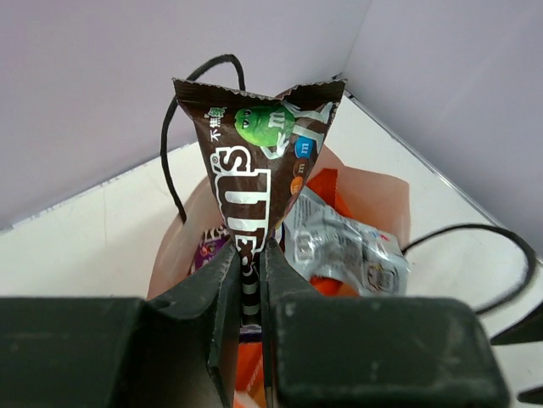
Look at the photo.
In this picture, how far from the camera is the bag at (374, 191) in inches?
10.8 in.
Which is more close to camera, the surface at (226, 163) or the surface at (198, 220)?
The surface at (226, 163).
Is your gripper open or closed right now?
Closed on a packet
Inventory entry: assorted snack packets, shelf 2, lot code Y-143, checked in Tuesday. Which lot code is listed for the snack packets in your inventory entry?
The lot code listed is Y-143.
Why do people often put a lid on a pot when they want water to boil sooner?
A lid traps heat and steam, so the water warms up faster.
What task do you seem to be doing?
Moving snacks into or out of a bag
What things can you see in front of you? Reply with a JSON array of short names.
["brown m&m's packet", "silver packet", "purple wrapper", "open pinkish-orange bag", "black cord handles", "white surface", "black gripper fingers"]
